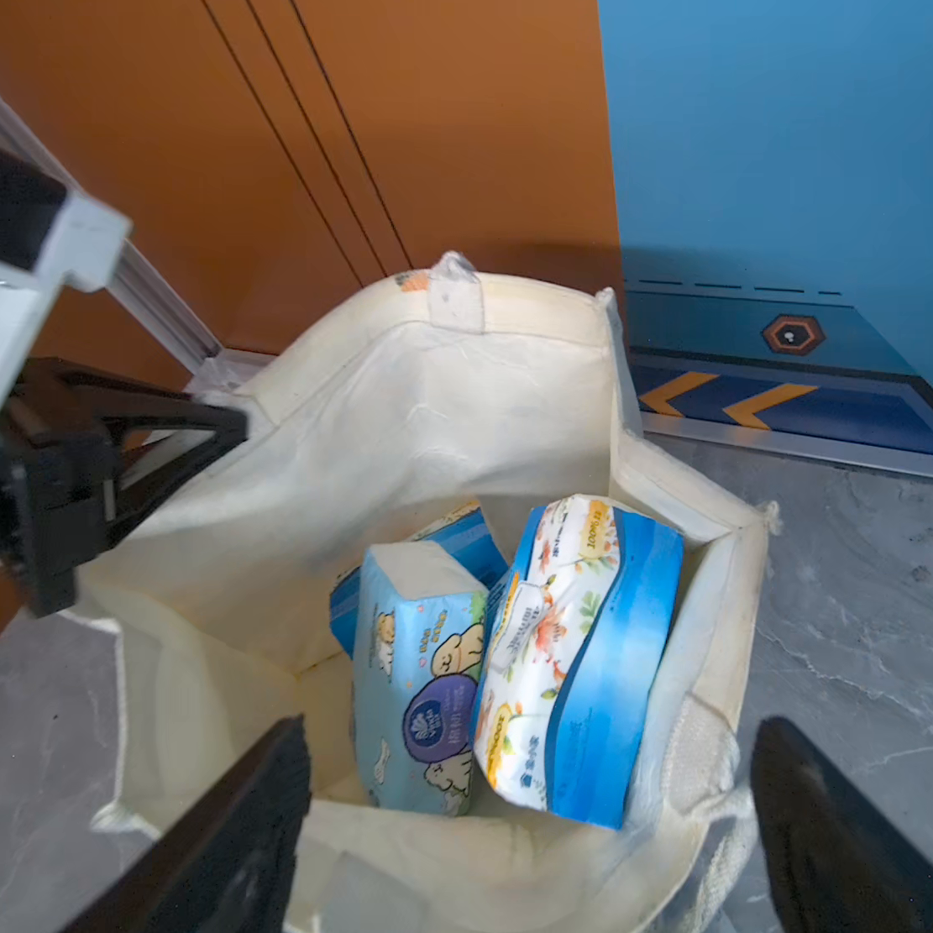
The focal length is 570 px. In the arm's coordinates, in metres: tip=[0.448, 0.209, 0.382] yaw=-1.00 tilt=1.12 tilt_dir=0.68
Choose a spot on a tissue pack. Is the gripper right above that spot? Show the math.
Tissue pack: at (584, 615)
Spot straight below the gripper: (627, 834)
Offset right in the picture ≈ -0.010 m
Offset up in the picture ≈ 0.079 m
Picture right, in the arm's axes = (cos(yaw), sin(yaw)) = (cos(-1.00), sin(-1.00)) = (0.540, -0.841)
Picture up, in the arm's axes = (-sin(yaw), cos(yaw)) = (0.841, 0.540)
Move = offset right · picture right + offset up · picture up = -0.010 · (0.540, -0.841) + 0.079 · (0.841, 0.540) = (0.061, 0.051) m
New position = tip + move = (0.448, 0.209) + (0.061, 0.051) = (0.509, 0.260) m
Distance to move = √(0.061² + 0.051²) = 0.080 m
Lined up (within 0.02 m)? 0.080 ≥ 0.02, so no
